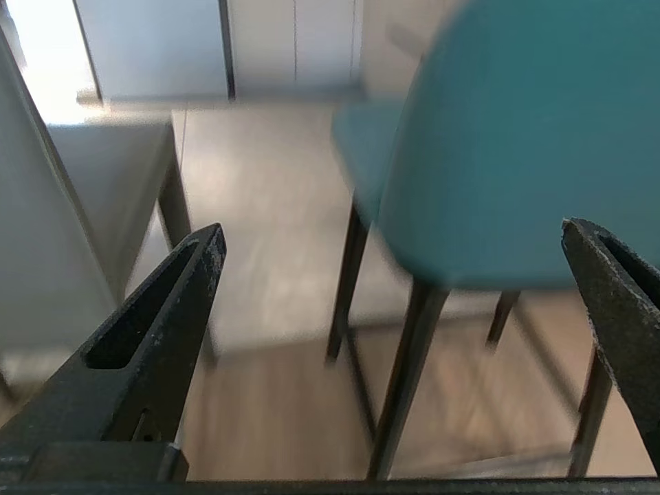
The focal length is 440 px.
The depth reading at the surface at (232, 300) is 115.9 cm.
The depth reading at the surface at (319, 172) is 174.2 cm.
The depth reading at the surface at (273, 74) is 236.7 cm.
